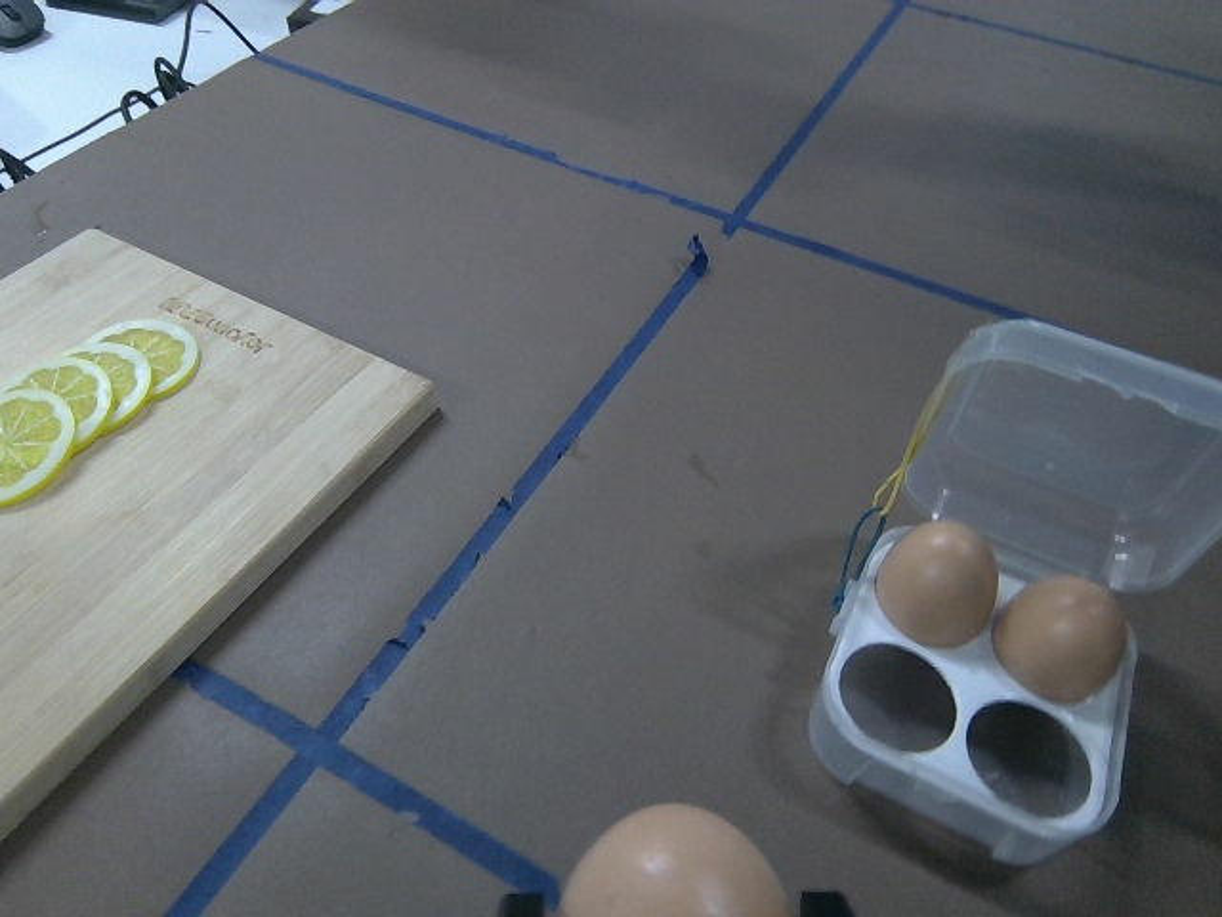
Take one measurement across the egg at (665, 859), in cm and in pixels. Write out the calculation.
Actual span ≈ 3.3 cm
Edge pixels: (579, 859), (766, 859)
Span in the image = 766 - 579 = 187 px
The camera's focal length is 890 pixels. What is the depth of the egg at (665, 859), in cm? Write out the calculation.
Depth = focal length × actual span / span in the image = 890 × 3.3 / 187 = 15.7 cm
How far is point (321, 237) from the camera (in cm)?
53.5
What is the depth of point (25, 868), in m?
0.292
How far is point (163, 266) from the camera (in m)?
0.484
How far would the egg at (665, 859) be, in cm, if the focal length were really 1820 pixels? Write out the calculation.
Depth = focal length × actual span / span in the image = 1820 × 3.3 / 187 = 32.1 cm
